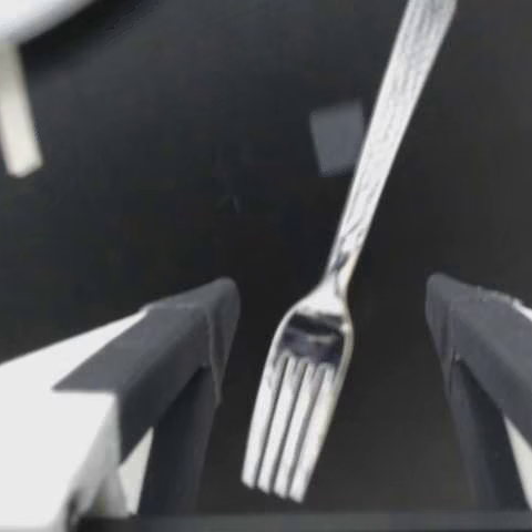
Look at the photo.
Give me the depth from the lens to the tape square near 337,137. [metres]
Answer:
0.247 metres
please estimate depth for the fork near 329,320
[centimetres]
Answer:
24.9 centimetres
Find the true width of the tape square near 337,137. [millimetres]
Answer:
18 millimetres
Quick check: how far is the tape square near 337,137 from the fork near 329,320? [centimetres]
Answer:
6.4 centimetres
